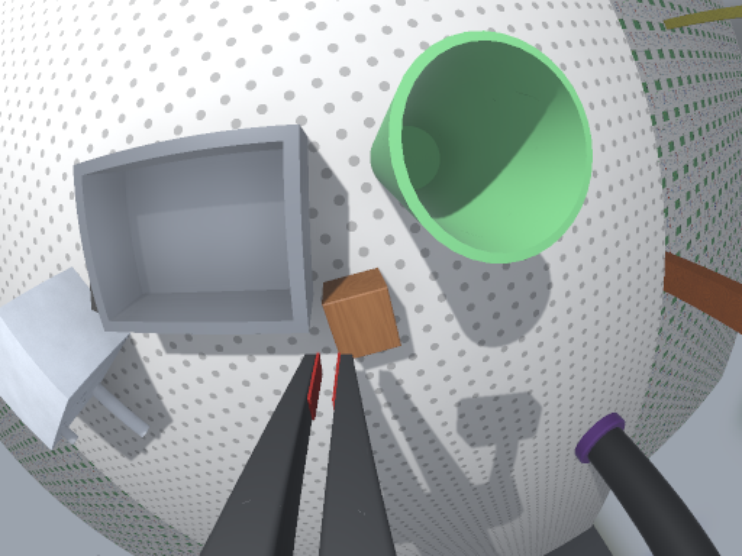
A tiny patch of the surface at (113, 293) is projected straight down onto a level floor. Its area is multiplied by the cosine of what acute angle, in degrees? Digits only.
90

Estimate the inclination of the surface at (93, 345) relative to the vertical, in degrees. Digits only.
0

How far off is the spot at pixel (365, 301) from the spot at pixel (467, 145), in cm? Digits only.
10

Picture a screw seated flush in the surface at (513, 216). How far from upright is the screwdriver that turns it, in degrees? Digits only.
85

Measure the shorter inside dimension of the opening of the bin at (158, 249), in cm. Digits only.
8

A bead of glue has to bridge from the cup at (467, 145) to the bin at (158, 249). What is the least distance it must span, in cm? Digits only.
3

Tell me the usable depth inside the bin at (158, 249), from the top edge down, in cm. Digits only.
4

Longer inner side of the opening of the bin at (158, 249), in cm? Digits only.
12

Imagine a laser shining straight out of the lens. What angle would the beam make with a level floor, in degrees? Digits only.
69

